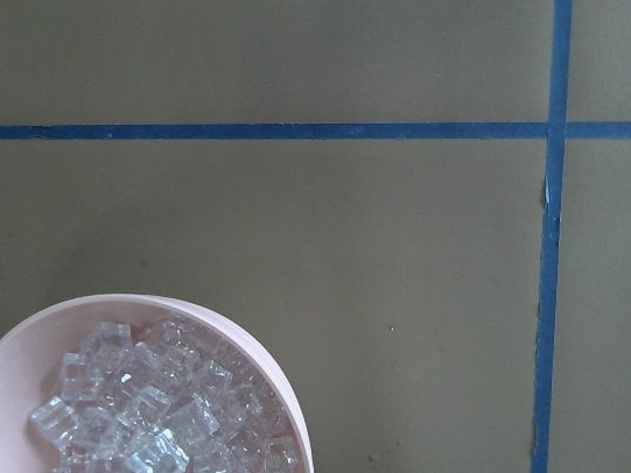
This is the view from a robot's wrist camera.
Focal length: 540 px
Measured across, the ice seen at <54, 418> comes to 2.6 centimeters.
